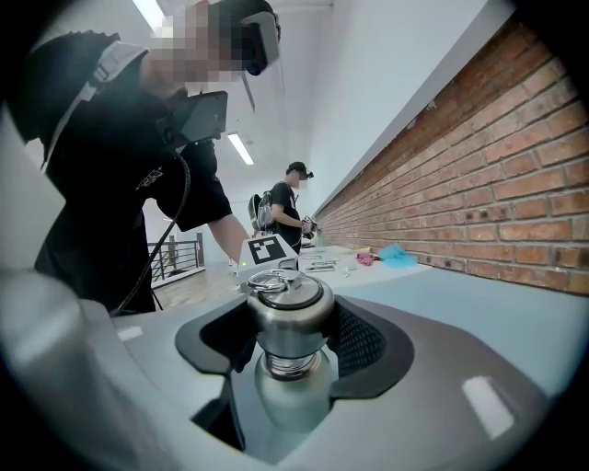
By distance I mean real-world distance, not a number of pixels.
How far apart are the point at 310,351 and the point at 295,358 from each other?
1.0 centimetres

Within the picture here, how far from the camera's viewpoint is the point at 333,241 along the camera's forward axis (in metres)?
2.147

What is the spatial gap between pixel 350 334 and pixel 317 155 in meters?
2.446

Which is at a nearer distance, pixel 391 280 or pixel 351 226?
pixel 391 280

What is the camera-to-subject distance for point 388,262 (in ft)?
1.984

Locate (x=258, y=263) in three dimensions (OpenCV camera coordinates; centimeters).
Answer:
(-5.0, 4.3, 19.6)

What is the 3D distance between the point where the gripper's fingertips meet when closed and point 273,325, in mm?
39

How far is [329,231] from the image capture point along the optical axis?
2.392 metres

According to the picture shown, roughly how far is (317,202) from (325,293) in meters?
2.435

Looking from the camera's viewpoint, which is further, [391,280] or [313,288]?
[391,280]

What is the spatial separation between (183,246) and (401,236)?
156.31 inches

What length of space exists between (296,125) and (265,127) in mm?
622

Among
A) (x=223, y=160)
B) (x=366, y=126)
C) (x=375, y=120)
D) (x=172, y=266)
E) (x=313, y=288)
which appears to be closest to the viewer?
(x=313, y=288)

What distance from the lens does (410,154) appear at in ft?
1.602

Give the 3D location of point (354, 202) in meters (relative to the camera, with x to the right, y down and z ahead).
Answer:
(0.591, -0.296, 1.237)

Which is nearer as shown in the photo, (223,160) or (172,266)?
(172,266)

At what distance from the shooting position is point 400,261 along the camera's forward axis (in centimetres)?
56.4

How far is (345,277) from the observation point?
1.815 ft

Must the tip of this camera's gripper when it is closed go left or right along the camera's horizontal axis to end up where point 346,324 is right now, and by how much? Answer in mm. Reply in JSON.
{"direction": "right", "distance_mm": 37}

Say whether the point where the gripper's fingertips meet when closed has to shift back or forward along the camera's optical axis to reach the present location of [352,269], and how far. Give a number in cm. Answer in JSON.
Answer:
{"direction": "forward", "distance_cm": 53.5}

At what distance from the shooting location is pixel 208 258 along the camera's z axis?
11.446 feet

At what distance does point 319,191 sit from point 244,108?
191.8 centimetres

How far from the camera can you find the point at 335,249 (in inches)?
56.41

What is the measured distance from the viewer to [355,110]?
0.674m

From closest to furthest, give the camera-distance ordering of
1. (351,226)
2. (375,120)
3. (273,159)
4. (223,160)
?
(375,120) → (351,226) → (223,160) → (273,159)

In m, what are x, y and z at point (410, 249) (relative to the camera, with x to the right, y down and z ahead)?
(0.608, 0.081, 0.586)

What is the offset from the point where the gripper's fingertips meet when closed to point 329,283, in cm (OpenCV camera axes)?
(15.1, 13.8, 40.1)
